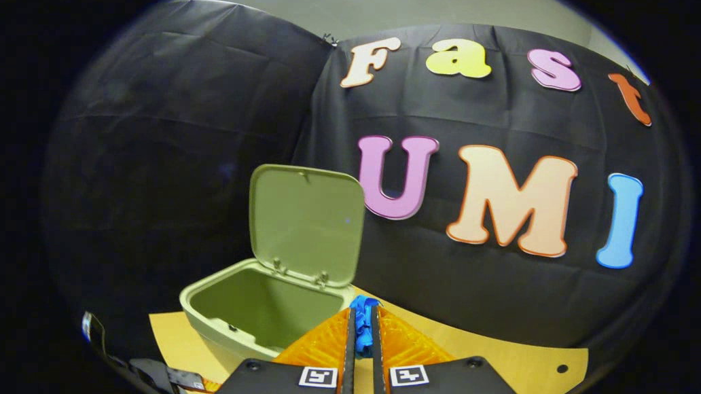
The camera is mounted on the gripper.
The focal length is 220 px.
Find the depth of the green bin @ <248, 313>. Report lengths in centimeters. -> 31.9 cm
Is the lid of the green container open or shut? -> Open
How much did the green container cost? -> I can't tell the container's price from the photo.
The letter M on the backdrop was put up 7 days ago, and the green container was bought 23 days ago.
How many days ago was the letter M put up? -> The letter M was put up 7 days ago.
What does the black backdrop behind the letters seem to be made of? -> It seems to be made of fabric or thin plastic sheeting.
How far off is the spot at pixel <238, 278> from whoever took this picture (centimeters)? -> 30.2 cm
